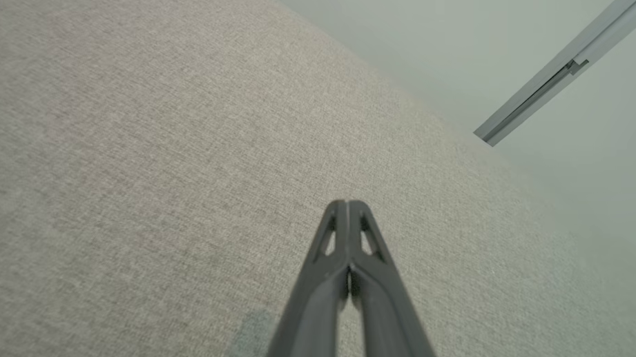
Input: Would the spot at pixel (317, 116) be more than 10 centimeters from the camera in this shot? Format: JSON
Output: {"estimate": true}
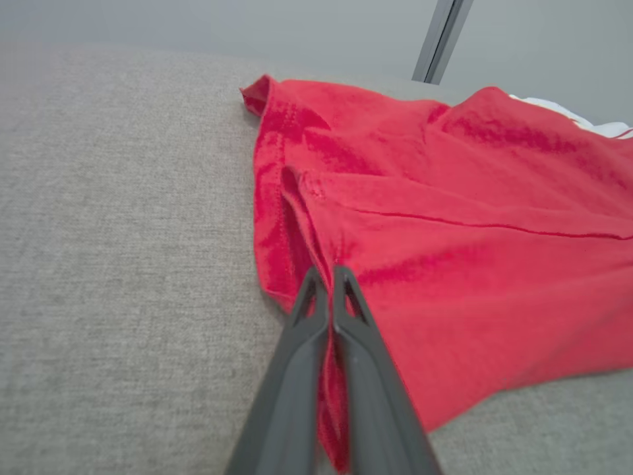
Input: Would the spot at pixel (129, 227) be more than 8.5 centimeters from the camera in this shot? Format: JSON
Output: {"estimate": true}
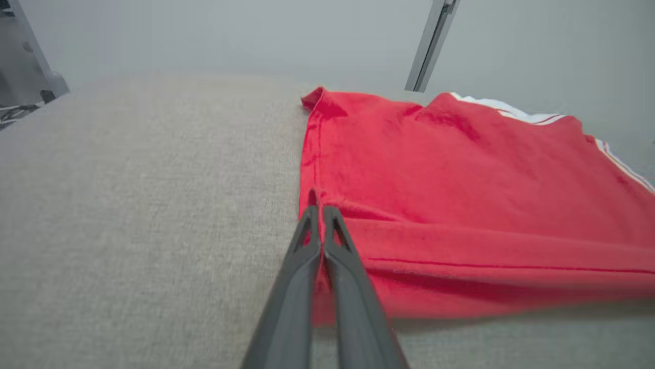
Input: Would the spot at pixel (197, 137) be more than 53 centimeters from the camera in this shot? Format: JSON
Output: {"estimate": false}
